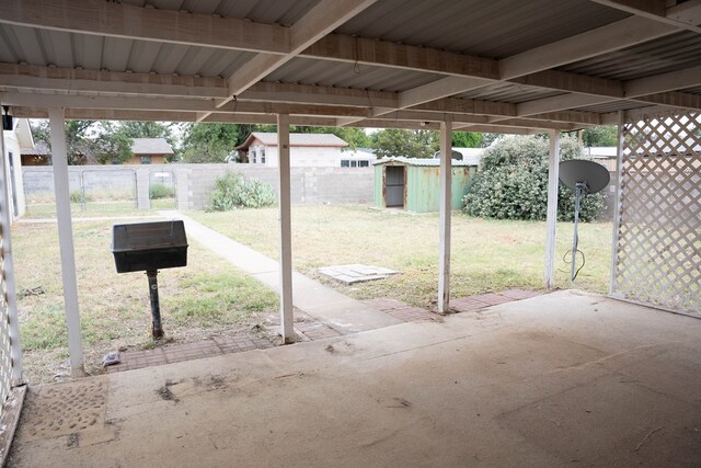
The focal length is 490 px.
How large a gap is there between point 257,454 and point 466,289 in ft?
15.1

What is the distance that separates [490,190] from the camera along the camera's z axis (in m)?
15.3

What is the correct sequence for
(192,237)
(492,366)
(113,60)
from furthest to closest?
1. (192,237)
2. (492,366)
3. (113,60)

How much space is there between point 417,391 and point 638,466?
1.43 meters

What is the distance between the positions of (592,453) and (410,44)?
2.66 metres

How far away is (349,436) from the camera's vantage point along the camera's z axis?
3.01 metres

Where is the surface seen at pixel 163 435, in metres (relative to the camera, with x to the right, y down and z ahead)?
(-1.15, 1.24, 3.03)

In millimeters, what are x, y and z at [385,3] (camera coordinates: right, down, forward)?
(170, -1130, 2416)

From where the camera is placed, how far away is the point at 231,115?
4770 mm

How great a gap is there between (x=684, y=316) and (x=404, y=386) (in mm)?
3640

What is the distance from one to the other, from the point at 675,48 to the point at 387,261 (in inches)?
244

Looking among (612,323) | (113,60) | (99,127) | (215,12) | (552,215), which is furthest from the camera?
(99,127)

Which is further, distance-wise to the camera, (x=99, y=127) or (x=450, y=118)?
(x=99, y=127)

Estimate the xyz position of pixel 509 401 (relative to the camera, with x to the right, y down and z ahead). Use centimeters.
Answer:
(112, 118, 345)

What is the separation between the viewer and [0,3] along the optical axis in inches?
82.1

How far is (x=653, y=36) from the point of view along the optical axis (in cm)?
257

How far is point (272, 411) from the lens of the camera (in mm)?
3336

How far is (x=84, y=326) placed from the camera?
535cm

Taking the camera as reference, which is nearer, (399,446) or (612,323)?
(399,446)

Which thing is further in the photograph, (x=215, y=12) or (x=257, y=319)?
(x=257, y=319)

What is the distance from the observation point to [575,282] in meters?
7.24

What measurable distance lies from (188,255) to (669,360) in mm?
7678

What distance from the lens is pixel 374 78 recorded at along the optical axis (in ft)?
13.0
